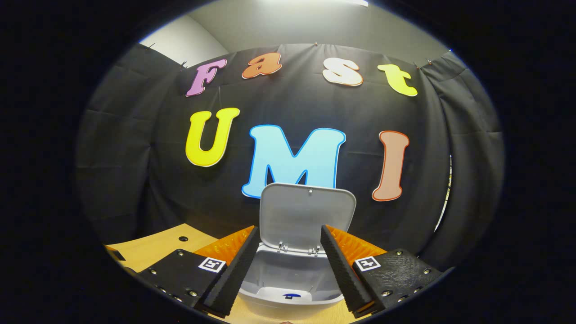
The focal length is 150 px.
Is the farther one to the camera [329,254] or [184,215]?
[184,215]

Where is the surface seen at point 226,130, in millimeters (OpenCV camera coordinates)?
(-264, -169, 540)

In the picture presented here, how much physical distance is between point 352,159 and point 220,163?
507 mm

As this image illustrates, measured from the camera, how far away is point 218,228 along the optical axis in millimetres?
589

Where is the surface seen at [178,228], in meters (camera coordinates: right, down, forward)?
(-0.680, 0.430, 0.598)

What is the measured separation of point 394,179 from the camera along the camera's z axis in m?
0.436

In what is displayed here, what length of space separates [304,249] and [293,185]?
0.617 ft

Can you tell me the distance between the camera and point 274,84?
527 mm

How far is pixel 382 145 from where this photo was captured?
17.22 inches

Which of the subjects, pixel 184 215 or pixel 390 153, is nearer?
pixel 390 153

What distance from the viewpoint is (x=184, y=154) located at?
22.98 inches

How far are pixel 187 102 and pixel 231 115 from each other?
402 millimetres

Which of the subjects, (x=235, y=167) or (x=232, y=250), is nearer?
(x=232, y=250)

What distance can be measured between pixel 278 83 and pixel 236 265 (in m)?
0.667

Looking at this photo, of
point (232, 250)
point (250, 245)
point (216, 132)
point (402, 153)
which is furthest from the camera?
point (216, 132)

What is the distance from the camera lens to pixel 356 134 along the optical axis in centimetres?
45.5

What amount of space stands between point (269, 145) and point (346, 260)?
0.462 meters

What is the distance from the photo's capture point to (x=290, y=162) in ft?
1.558

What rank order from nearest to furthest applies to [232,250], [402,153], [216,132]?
[232,250], [402,153], [216,132]

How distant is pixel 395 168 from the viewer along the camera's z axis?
0.433 meters

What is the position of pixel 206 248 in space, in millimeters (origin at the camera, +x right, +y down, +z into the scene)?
(-68, 76, 85)

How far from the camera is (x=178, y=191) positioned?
602 mm

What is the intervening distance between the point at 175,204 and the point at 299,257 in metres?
0.768
